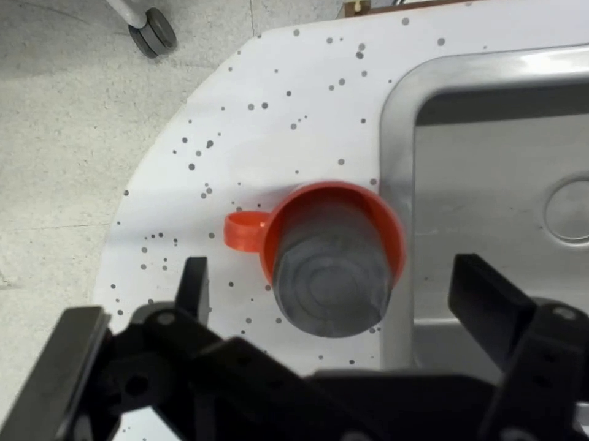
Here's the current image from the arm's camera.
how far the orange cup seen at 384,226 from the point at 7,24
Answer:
82.7cm or so.
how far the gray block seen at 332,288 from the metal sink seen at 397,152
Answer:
8.5cm or so.
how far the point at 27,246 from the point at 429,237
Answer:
80.3cm or so.
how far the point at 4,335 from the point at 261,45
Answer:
94.5cm or so.
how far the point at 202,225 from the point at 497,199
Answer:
17.9cm or so.
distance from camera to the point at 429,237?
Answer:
That's 29.1cm.
